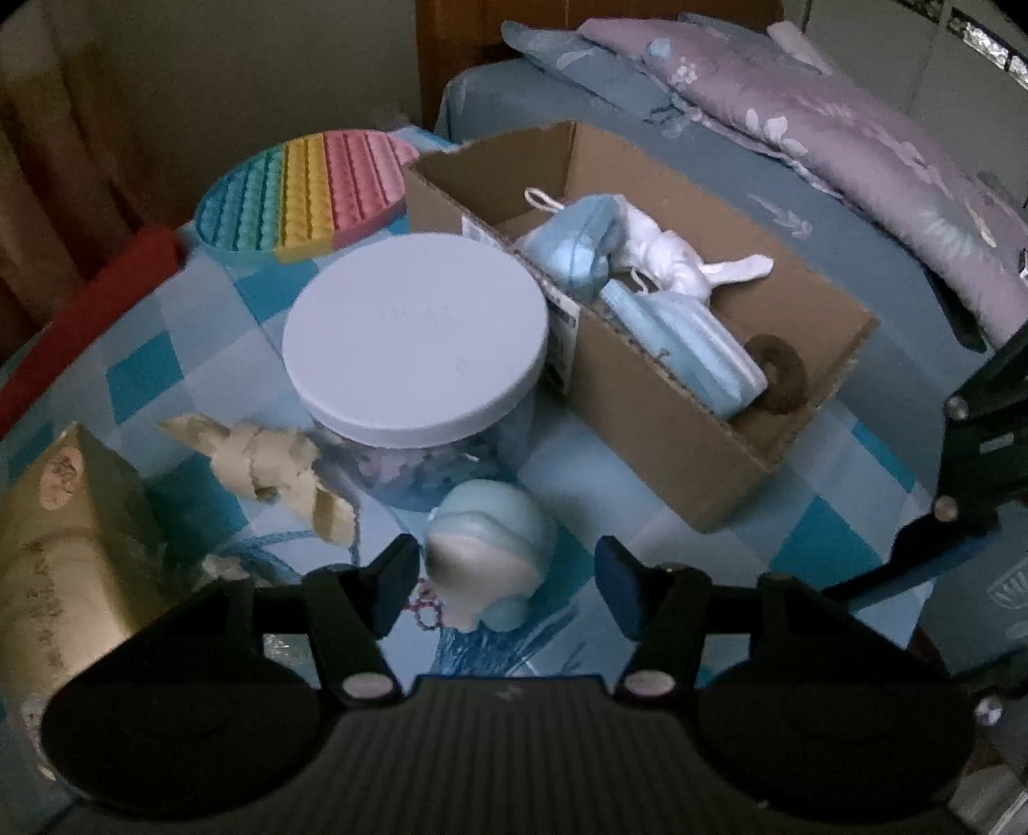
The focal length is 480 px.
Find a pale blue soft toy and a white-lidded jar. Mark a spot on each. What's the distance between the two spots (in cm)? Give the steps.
Pale blue soft toy: pixel (490, 543), depth ≈ 13.7 cm
White-lidded jar: pixel (416, 343), depth ≈ 15.5 cm
Offset across the image ≈ 6.7 cm
Depth offset = 15.5 − 13.7 = 1.8 cm
Total distance = √(offset across the image² + depth offset²) = √(6.7² + 1.8²) = 6.9 cm
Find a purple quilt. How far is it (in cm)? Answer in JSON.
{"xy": [847, 137], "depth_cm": 51.3}
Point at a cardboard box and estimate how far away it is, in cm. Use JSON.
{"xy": [701, 462], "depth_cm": 16.4}
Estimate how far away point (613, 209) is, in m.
0.24
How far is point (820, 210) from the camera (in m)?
0.57
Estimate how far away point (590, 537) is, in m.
0.19
